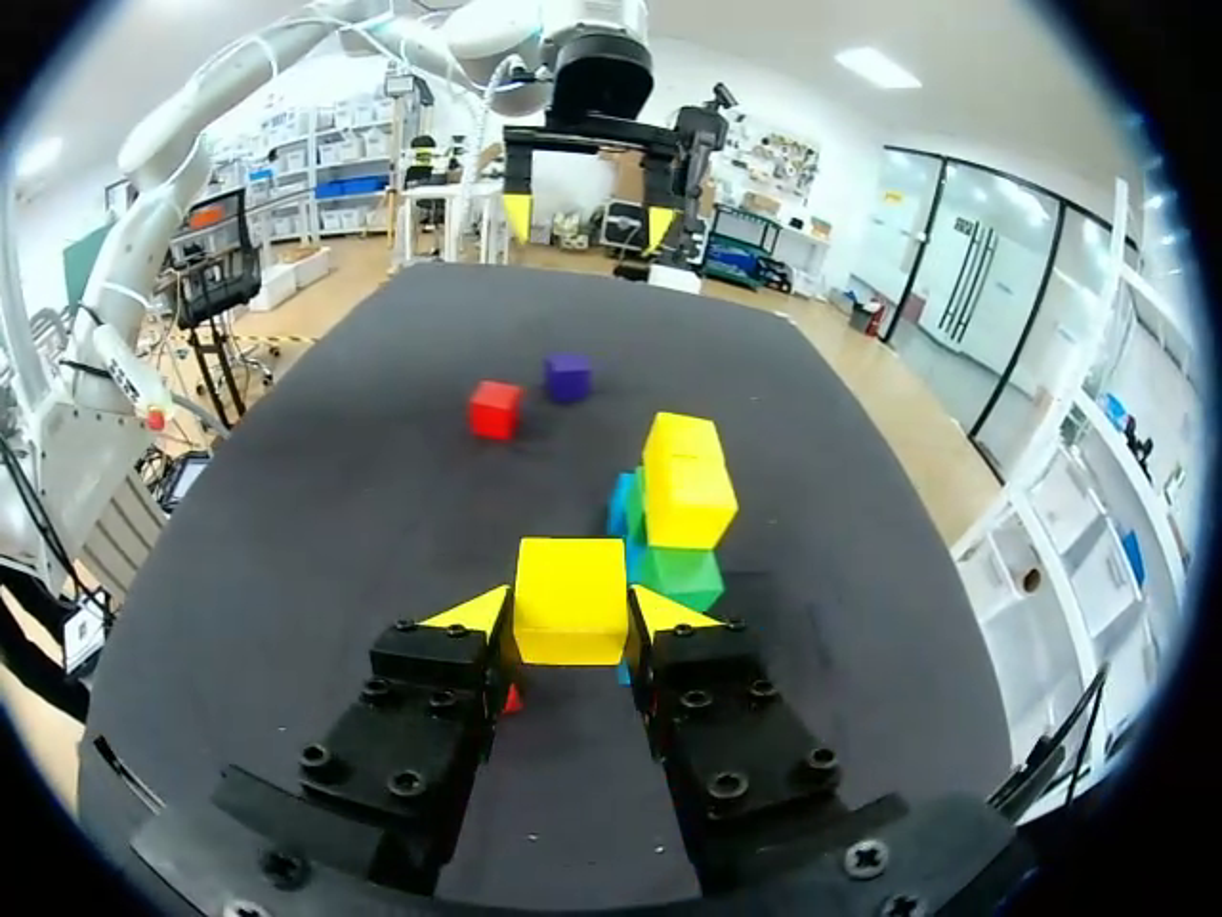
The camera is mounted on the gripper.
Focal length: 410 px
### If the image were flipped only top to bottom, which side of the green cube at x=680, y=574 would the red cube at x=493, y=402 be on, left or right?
left

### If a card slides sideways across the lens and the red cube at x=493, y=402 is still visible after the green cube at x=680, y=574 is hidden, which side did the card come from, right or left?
right

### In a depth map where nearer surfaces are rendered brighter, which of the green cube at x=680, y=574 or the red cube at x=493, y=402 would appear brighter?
the green cube

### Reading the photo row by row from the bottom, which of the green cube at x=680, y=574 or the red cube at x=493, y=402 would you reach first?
the green cube

